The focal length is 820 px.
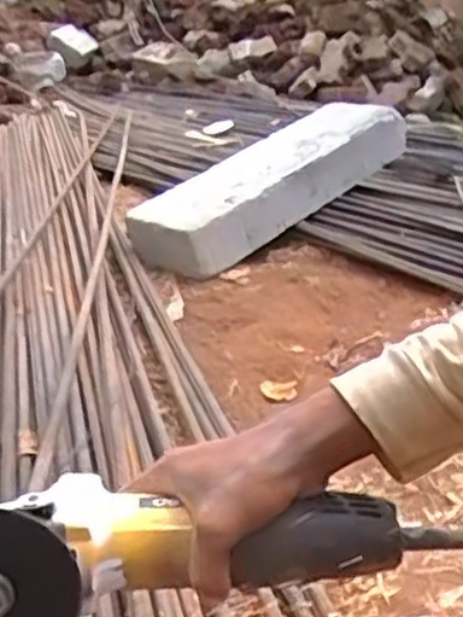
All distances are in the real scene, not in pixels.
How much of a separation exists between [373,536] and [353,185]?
46.87 inches

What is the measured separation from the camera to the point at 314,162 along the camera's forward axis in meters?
1.527

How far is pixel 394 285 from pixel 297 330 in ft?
0.722

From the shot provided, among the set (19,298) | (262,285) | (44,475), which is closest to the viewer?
(44,475)

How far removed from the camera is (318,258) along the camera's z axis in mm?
1465

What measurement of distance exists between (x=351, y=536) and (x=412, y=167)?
1.401m

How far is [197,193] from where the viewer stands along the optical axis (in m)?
1.443

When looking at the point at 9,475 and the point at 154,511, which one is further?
the point at 9,475

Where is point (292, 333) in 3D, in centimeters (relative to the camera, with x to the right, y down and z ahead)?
(8.8, 3.6, 120.1)

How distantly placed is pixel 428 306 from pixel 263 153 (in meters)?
0.502

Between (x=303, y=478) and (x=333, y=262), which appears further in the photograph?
(x=333, y=262)

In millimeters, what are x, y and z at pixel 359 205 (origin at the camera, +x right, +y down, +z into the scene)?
(255, -203, 1622)

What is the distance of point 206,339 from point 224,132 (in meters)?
1.653

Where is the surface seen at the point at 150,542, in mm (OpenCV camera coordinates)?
(-49, 140, 508)

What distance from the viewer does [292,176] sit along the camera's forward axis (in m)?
1.489

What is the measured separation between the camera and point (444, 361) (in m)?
0.485

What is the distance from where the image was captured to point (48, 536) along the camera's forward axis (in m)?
0.485

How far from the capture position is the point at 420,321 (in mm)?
1205

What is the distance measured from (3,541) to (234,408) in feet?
1.733

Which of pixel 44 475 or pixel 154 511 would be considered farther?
pixel 44 475

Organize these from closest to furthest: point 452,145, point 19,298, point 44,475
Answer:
point 44,475 < point 19,298 < point 452,145

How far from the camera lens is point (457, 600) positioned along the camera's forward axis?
66.0 cm

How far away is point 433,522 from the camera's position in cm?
75.7
